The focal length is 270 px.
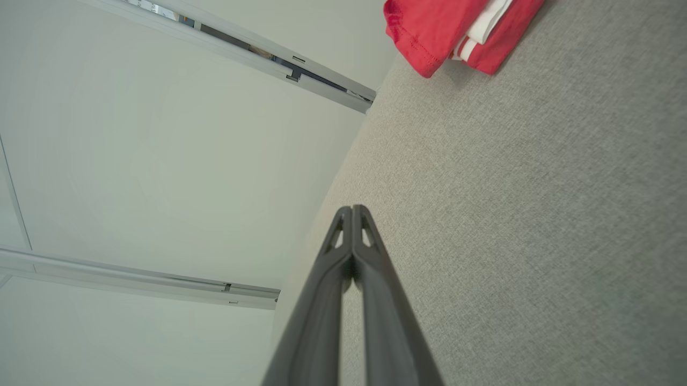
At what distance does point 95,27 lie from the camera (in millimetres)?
614

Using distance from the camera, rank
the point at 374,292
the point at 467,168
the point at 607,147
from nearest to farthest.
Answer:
the point at 374,292 → the point at 607,147 → the point at 467,168

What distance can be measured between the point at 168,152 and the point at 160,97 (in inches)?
6.88

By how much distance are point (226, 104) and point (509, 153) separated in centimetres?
78.3

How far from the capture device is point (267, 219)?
3.450 feet

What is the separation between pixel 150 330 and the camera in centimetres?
99.5

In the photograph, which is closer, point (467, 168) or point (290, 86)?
point (467, 168)

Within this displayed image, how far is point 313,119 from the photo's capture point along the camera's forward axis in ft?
2.754

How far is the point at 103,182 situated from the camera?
2.826 ft

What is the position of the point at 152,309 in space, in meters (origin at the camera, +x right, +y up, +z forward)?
(-0.738, -0.459, 1.007)

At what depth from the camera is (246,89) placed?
75.8 centimetres

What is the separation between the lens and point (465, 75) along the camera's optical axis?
0.242m

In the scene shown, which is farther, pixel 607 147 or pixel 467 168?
pixel 467 168

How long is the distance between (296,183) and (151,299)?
739 millimetres

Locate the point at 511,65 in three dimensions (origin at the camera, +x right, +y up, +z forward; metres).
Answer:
(0.129, 0.096, 0.198)

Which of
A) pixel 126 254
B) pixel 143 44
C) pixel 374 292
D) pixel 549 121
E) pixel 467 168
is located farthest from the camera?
pixel 126 254

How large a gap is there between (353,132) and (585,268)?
784 mm

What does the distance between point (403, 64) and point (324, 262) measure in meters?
0.377

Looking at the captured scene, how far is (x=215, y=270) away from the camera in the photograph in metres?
1.180

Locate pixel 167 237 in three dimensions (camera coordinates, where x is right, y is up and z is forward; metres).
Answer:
(-0.691, -0.183, 1.033)

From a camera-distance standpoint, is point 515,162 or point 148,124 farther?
point 148,124

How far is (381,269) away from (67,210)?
1293mm

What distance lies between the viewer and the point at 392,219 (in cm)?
28.6
